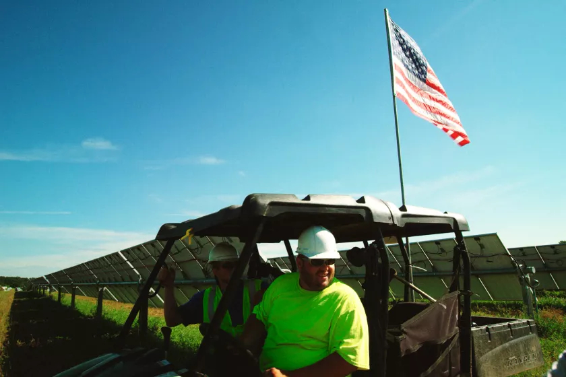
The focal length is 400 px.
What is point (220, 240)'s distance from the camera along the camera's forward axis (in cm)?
1001

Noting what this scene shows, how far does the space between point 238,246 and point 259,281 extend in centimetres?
412

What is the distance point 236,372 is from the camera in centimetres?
238

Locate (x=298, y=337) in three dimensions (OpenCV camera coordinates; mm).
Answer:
(106, 1000, 2656)

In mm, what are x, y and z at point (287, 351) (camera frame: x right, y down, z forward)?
(30, 1104, 2688)

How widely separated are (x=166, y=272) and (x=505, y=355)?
126 inches

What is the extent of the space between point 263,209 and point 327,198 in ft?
1.68

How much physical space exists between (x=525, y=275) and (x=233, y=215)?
8280 millimetres

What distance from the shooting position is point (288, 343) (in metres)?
2.70

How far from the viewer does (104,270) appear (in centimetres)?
2212

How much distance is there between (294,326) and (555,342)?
7.40 m

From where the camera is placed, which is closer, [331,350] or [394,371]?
[331,350]

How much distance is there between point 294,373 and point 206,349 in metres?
0.60

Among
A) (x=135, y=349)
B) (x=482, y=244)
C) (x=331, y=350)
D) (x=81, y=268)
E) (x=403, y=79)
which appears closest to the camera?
(x=331, y=350)

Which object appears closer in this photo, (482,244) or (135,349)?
(135,349)

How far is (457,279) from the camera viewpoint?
3576mm

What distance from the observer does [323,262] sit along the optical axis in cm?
269

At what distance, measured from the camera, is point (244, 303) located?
373cm

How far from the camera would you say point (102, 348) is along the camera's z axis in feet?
28.4

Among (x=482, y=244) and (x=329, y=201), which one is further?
(x=482, y=244)

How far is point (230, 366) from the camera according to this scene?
2.43 m

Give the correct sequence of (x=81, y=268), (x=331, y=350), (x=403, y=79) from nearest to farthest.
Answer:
(x=331, y=350) → (x=403, y=79) → (x=81, y=268)

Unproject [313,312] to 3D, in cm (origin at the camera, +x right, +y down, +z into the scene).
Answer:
(20, 83, 265)
